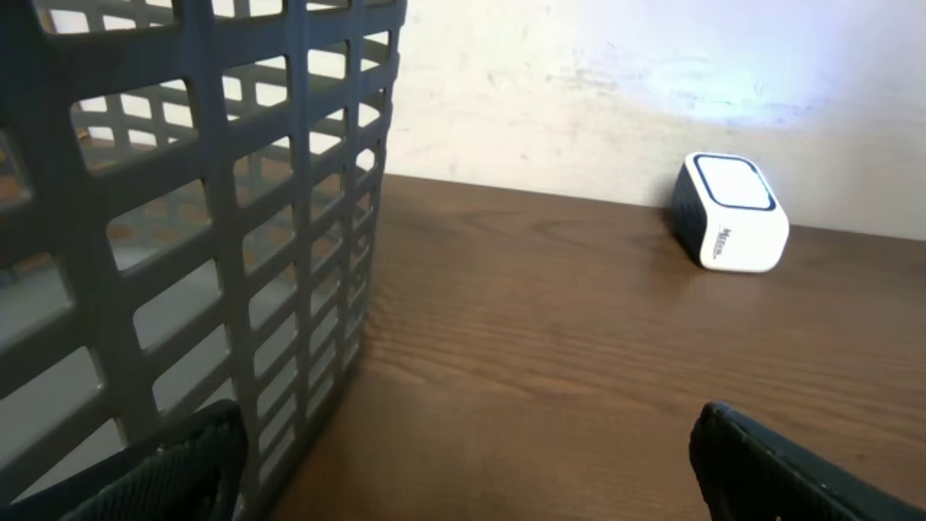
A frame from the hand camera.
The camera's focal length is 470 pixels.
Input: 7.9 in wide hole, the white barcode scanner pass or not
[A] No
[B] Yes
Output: [B]
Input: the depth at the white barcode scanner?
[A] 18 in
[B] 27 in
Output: [A]
